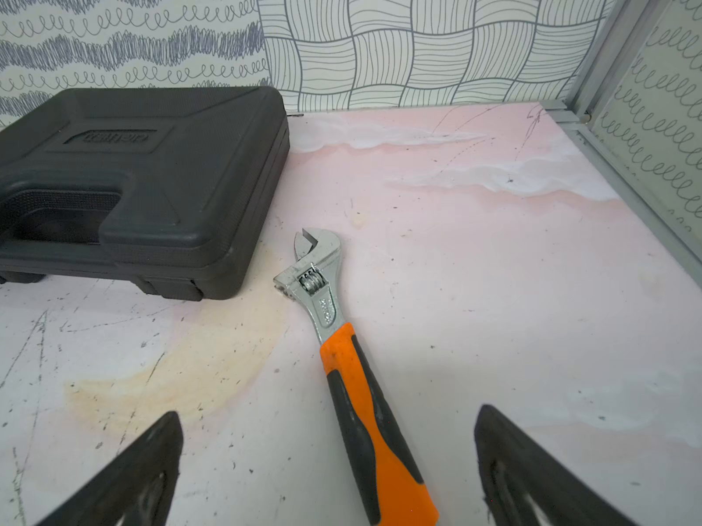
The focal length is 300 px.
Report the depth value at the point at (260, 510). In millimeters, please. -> 135 millimeters
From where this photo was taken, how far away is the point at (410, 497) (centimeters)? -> 12.8 centimeters
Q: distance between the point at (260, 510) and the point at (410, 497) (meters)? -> 0.068 meters
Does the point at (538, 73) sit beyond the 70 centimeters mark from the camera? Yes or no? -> no
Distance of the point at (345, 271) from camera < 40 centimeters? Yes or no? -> yes
